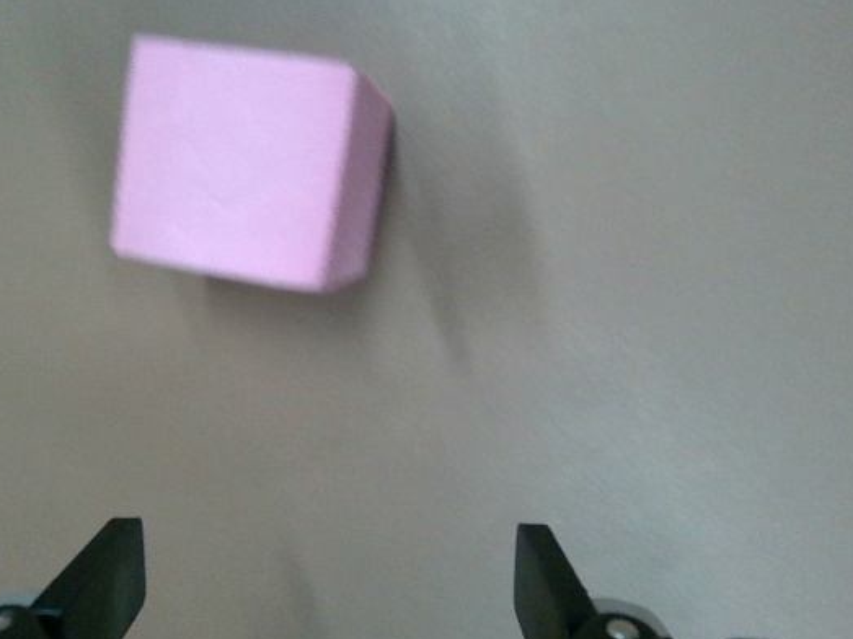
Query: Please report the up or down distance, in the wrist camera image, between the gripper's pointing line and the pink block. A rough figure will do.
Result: Up by 103 millimeters.
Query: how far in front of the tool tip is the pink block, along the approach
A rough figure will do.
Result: Approx. 17 millimeters.
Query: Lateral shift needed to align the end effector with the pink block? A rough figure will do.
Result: Left by 24 millimeters.
